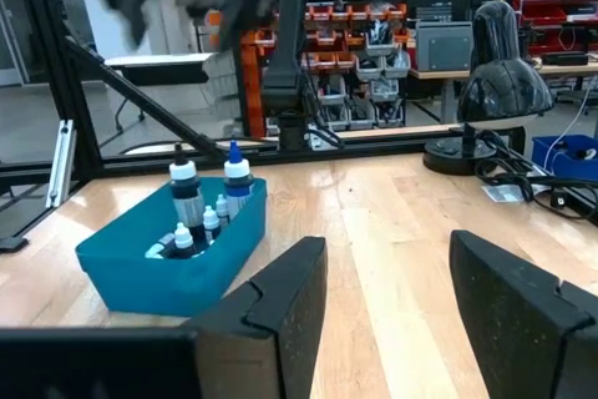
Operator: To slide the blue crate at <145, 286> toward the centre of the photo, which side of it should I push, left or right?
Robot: Left
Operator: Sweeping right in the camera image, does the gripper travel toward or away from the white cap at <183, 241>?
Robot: Away from
